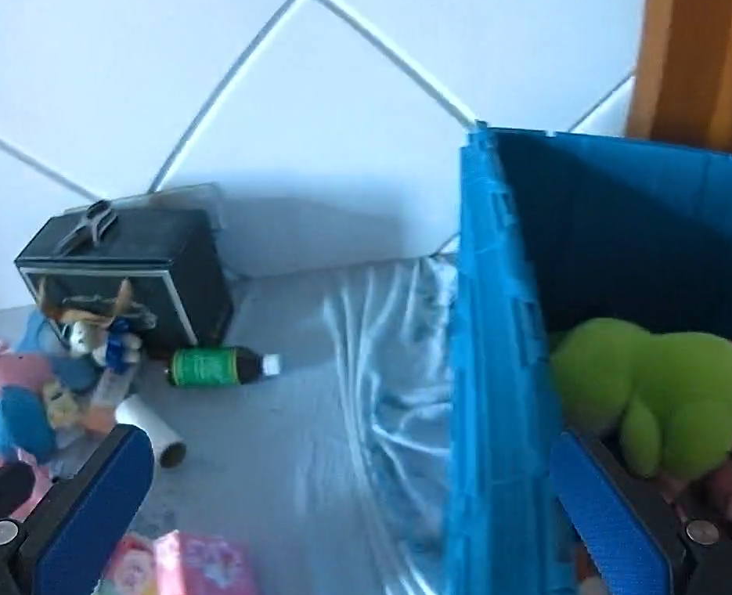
### Please report the distance between the lens and the blue bin seen at (715, 239). In cm, please.
Roughly 48.0 cm from the viewpoint.

### Based on this photo, what's the distance between the blue bin seen at (715, 239) and the surface at (391, 499)? In cm, please.
It comes to 49.0 cm.

### How far is the surface at (192, 64) from me, looking through this camera? In cm, please.
Close to 51.8 cm.

### Is it the case that the surface at (391, 499) is closer to the camera than the surface at (427, 363)? Return a boolean.
True

### What depth does the camera see the surface at (639, 218) at? In cm, please.
The depth is 48.2 cm.

### What's the depth to the surface at (101, 364)? In cm, please.
I'd estimate 57.5 cm.

### How far is the surface at (417, 43) from me, looking through this camera? In cm, please.
Close to 53.6 cm.

### Distance of the surface at (431, 487) from the lens? In cm, please.
It's roughly 47.9 cm from the lens.

